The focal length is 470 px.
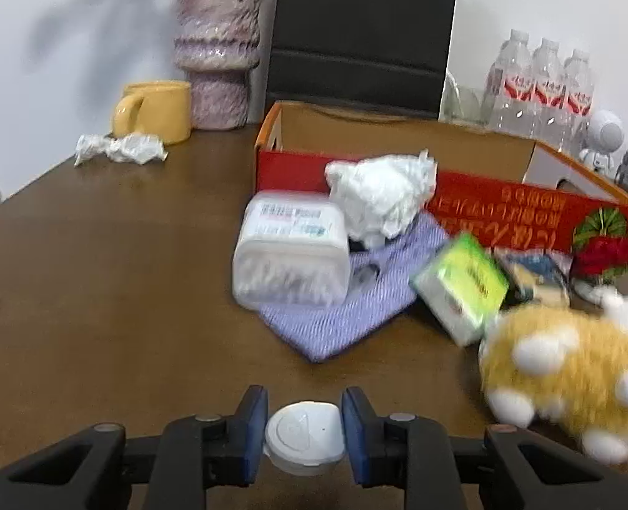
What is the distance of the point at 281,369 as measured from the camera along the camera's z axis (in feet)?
0.747

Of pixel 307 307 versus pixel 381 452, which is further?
pixel 307 307

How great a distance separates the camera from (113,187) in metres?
0.436

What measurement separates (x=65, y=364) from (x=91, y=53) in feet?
2.370

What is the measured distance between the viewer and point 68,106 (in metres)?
0.767

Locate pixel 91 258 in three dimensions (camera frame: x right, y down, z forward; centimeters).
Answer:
(-16.0, 0.1, 30.9)

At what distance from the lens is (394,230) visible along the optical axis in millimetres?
299

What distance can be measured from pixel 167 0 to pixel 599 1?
778mm

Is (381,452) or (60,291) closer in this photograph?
(381,452)

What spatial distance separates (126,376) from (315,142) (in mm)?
396

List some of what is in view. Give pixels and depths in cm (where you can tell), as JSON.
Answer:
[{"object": "clear cotton-swab tub", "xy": [290, 252]}, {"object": "black paper bag", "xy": [362, 27], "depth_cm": 61.2}, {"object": "yellow-and-white plush toy", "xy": [577, 371], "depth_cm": 17.6}, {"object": "green packet", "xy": [465, 286], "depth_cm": 26.1}, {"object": "open red cardboard box", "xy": [508, 205], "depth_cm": 33.6}, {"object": "brown table", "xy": [58, 301], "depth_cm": 25.8}]

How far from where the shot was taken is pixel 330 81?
0.644 m

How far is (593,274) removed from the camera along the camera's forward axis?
31.6 centimetres

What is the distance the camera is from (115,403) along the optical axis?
0.194m

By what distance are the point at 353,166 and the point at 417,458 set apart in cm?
24.1

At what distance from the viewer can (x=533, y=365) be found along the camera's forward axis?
0.599ft

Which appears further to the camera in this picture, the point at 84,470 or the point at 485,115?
the point at 485,115

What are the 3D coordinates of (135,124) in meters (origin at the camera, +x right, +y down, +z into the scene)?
(-0.233, -0.174, 0.565)
